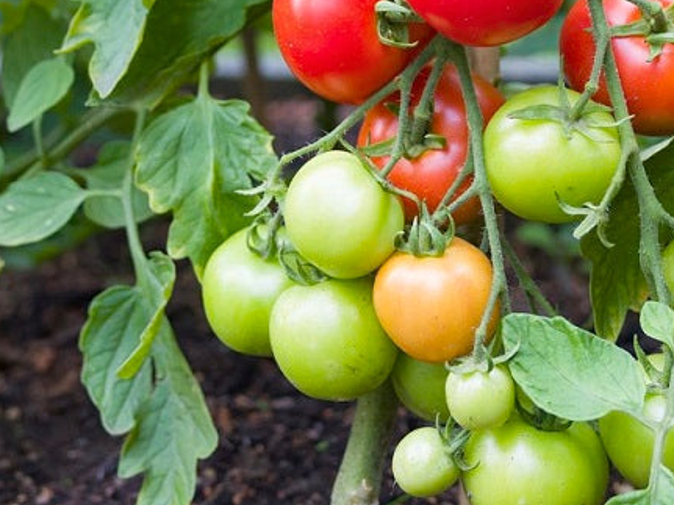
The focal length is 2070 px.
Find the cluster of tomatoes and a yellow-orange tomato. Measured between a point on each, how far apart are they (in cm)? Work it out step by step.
Cluster of tomatoes: pixel (427, 166), depth ≈ 80.2 cm
Yellow-orange tomato: pixel (435, 300), depth ≈ 75.8 cm
Offset across the image ≈ 4.8 cm
Depth offset = 80.2 − 75.8 = 4.4 cm
Total distance = √(offset across the image² + depth offset²) = √(4.8² + 4.4²) = 6.5 cm
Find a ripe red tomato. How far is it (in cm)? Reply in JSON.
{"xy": [338, 11], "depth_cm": 79.3}
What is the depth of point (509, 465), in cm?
77.4
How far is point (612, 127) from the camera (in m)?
0.775
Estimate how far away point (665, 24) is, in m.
0.781
